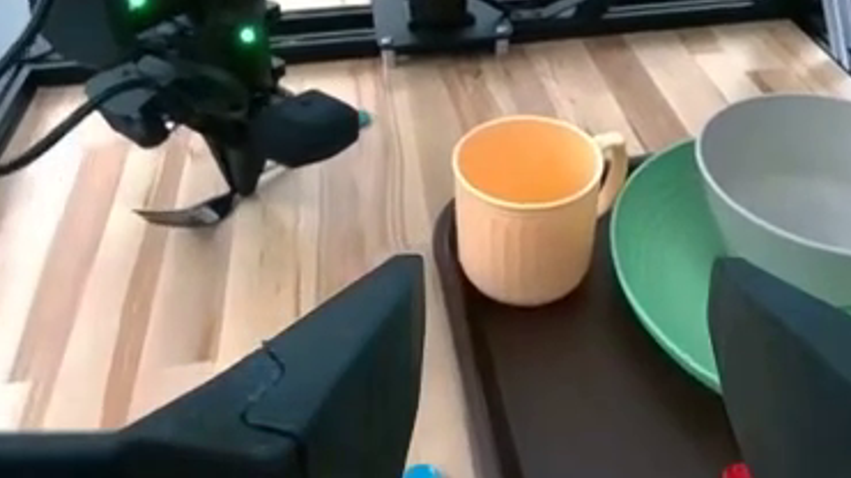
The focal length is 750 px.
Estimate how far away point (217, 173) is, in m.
0.563
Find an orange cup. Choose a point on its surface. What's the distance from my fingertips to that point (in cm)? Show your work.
Where the fingertips would meet: at (580, 297), depth ~ 11.0 cm
Orange cup: at (539, 171), depth ~ 46.6 cm
Ahead = object depth - fingertip depth = 46.6 - 11.0 = 35.6 cm
Right of the fingertips ~ 0.8 cm
Down from the fingertips ~ -1.7 cm
Total distance = sqrt(ahead**2 + right**2 + down**2) = sqrt(35.6**2 + 0.8**2 + (-1.7)**2) = 35.6 cm
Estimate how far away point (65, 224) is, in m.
0.517
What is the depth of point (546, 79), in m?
0.674
